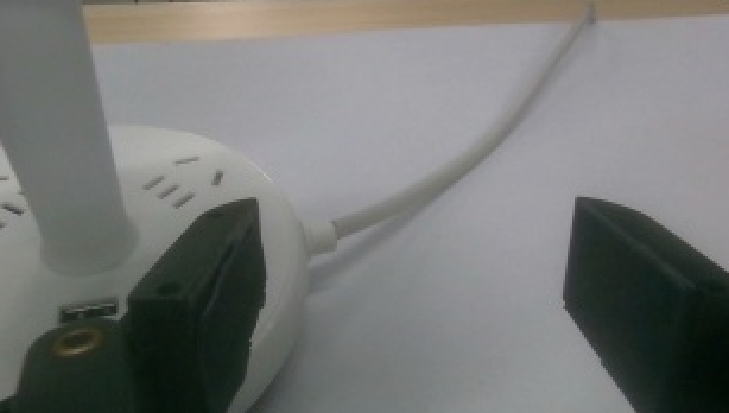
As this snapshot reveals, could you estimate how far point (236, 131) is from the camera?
23.4 centimetres

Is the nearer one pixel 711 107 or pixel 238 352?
pixel 238 352

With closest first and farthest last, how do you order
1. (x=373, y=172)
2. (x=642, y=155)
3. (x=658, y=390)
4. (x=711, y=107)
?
1. (x=658, y=390)
2. (x=373, y=172)
3. (x=642, y=155)
4. (x=711, y=107)

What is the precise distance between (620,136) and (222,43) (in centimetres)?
22.6

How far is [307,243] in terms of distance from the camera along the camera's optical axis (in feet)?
0.532

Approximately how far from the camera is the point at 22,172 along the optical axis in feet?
0.374

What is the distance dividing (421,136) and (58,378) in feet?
0.683

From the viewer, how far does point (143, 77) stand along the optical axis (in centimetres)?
25.6

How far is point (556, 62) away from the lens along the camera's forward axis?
1.082ft

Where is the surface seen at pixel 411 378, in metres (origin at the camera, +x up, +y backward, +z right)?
(-0.053, -0.159, 0.015)

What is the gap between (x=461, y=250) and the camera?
201 mm

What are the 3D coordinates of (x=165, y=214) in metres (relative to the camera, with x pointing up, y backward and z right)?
(-0.002, -0.153, -0.059)

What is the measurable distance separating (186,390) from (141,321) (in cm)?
1.1

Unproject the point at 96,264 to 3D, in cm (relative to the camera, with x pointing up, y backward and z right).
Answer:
(-1.5, -13.3, -6.9)

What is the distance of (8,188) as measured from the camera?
151 millimetres

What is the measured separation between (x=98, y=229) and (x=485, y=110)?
204 millimetres

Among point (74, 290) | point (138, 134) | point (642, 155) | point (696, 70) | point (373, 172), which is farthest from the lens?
point (696, 70)

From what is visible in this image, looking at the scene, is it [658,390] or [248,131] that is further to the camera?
[248,131]

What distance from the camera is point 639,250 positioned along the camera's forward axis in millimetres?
79

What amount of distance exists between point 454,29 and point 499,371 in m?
0.245

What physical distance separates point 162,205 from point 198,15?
0.781ft

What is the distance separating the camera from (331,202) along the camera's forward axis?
0.685 feet

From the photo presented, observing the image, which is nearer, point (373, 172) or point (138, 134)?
point (138, 134)
